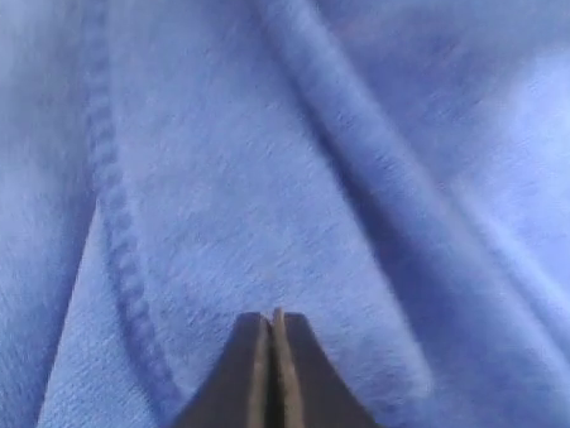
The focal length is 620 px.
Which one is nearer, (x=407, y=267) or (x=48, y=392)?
(x=48, y=392)

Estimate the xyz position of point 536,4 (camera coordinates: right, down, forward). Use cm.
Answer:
(5.9, -4.9, 14.7)

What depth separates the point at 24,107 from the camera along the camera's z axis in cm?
13.8

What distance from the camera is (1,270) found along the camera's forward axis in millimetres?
132

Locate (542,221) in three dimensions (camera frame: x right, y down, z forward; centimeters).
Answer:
(7.6, 0.2, 18.7)

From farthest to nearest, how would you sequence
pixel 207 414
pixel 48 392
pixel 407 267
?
pixel 407 267, pixel 48 392, pixel 207 414

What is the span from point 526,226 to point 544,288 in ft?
0.061

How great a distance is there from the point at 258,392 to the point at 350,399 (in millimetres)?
13

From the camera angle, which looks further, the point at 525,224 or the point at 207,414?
the point at 525,224

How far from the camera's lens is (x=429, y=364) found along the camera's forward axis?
0.164 metres

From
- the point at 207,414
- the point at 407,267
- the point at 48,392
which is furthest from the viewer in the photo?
the point at 407,267

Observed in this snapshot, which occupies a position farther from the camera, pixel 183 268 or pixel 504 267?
pixel 504 267

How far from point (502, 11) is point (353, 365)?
0.091 metres

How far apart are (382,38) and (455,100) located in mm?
31

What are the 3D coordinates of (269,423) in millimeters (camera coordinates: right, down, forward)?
(-2, 31, 93)

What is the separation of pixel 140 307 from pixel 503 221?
107mm

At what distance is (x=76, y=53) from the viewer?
0.143 meters

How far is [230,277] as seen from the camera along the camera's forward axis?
0.140 meters

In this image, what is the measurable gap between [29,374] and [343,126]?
0.088 m

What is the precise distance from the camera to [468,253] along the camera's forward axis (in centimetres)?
15.5

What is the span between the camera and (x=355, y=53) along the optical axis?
16.7cm

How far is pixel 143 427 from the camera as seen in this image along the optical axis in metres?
0.135

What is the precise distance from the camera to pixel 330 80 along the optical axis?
0.473ft
